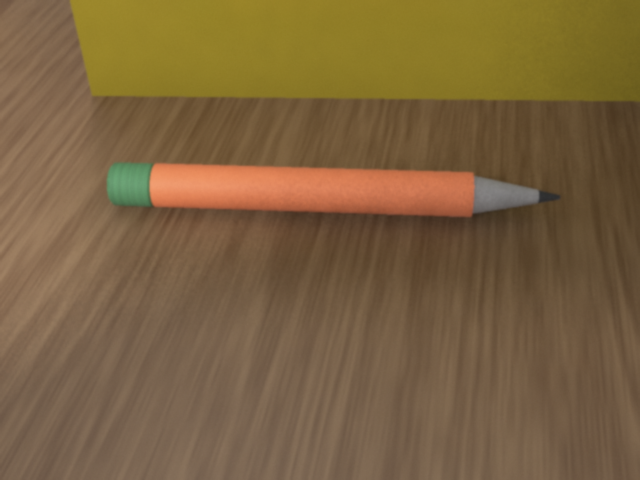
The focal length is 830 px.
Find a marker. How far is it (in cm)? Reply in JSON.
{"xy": [314, 189], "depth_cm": 26.2}
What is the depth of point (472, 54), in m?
0.310
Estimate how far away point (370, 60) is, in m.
0.314
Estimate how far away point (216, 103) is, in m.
0.324
